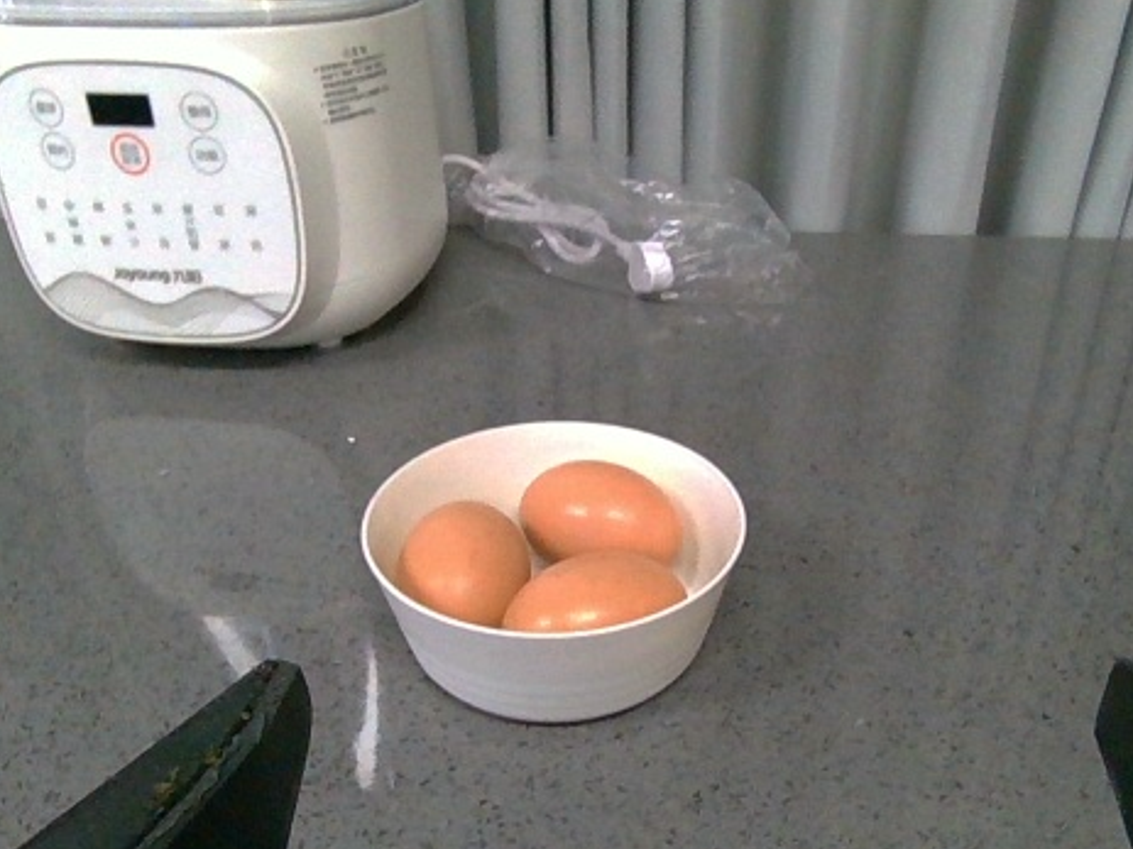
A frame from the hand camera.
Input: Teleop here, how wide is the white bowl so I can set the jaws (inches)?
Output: 4 inches
